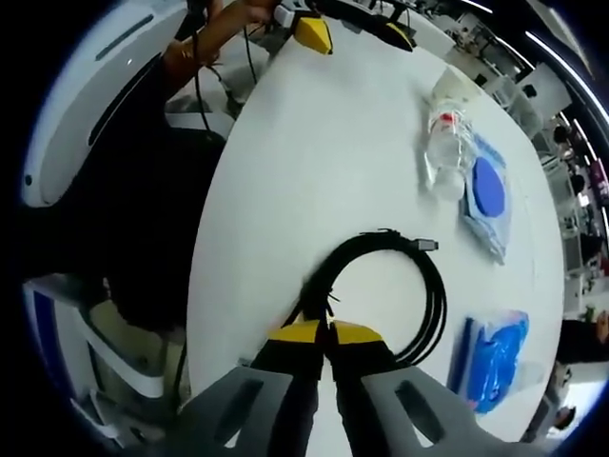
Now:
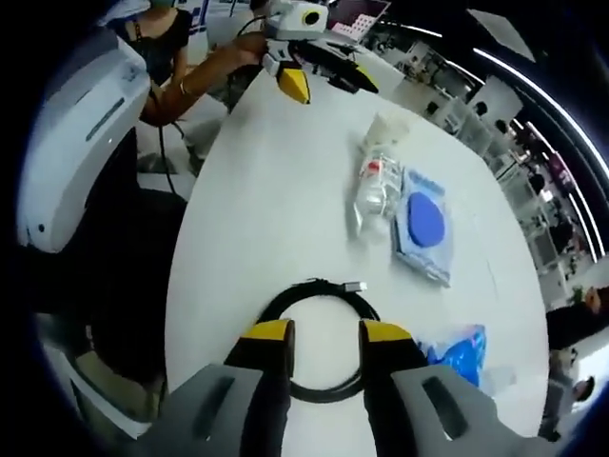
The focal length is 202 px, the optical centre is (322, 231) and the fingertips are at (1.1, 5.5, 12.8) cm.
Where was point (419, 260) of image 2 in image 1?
[485, 228]
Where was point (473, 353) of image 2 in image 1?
[517, 341]
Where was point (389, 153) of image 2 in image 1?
[461, 110]
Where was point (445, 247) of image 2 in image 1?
[504, 221]
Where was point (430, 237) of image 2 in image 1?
[493, 207]
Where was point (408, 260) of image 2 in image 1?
[475, 226]
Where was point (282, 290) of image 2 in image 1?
[345, 240]
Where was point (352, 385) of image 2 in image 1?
[412, 353]
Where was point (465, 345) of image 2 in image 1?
[512, 331]
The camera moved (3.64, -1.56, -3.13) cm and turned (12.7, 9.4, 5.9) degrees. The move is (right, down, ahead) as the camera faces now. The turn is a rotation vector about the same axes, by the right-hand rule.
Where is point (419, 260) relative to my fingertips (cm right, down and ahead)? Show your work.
Match in image 1: (485, 228)
Lens distortion: too large to triangulate
Estimated depth ≈ 24.4 cm
Right of the camera ≈ 12.8 cm
Down from the camera ≈ 3.7 cm
Offset = (right, down, depth) - fingertips = (12.8, 3.7, 24.4) - (1.1, 5.5, 12.8) = (11.7, -1.8, 11.6) cm
Between the fingers? no
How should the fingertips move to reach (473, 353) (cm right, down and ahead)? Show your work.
Match in image 1: (517, 341)
Lens distortion: too large to triangulate
Estimated depth ≈ 15.6 cm
Right of the camera ≈ 18.0 cm
Down from the camera ≈ 14.6 cm
Offset = (right, down, depth) - fingertips = (18.0, 14.6, 15.6) - (1.1, 5.5, 12.8) = (16.9, 9.1, 2.8) cm
Between the fingers? no
